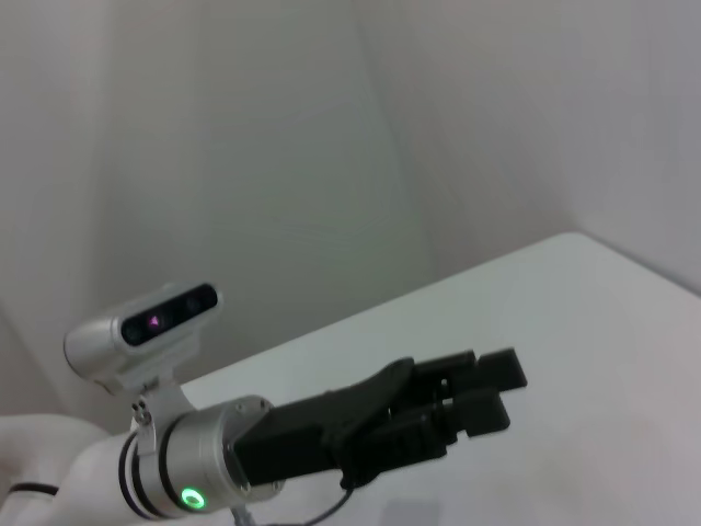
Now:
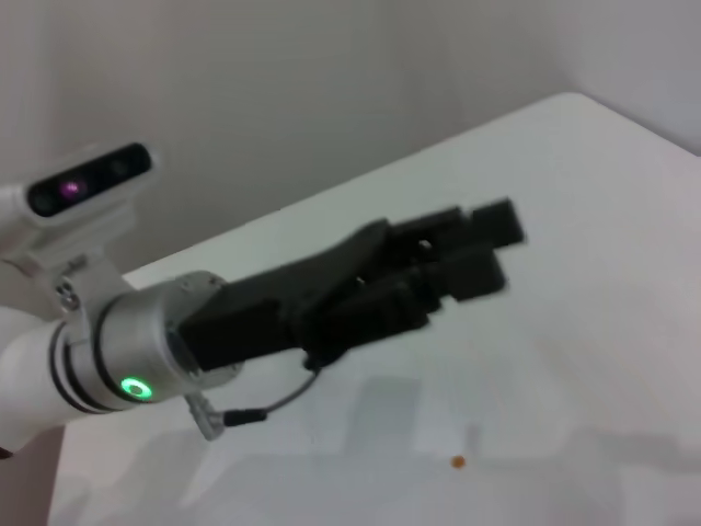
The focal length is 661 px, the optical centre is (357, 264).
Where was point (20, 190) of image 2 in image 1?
[116, 323]
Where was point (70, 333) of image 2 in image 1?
[139, 445]
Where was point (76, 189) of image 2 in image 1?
[157, 322]
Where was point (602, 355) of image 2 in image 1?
[608, 483]
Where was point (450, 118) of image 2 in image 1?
[466, 255]
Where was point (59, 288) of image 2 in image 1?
[135, 405]
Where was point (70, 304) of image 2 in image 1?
[143, 419]
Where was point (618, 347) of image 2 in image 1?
[621, 476]
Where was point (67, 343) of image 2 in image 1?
[136, 454]
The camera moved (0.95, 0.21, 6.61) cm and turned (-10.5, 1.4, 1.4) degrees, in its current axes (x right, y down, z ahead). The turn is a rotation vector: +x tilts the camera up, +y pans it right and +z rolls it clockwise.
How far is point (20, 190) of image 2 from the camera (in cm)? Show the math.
Same point in image 1: (116, 323)
Lens distortion: small
Without the rotation = (116, 323) rotated by (10.5, -1.4, -1.4) degrees = (98, 208)
Shift in x = 98 − 20 = 78 px
Pixels from centre = 98 − 357 = -259 px
Depth = (focal length × move right − pixels from centre × move ahead) / shift = (661 × 0.95 − (-259) × 6.61) / 78 = (627.95 − (-1711.99)) / 78 = 2339.94 / 78 = 30.0 cm
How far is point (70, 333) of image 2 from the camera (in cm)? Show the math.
Same point in image 1: (139, 445)
Lens distortion: small
Without the rotation = (139, 445) rotated by (10.5, -1.4, -1.4) degrees = (131, 326)
Shift in x = 131 − 70 = 61 px
Pixels from centre = 131 − 357 = -226 px
Depth = (focal length × move right − pixels from centre × move ahead) / shift = (661 × 0.95 − (-226) × 6.61) / 61 = (627.95 − (-1493.86)) / 61 = 2121.81 / 61 = 34.8 cm
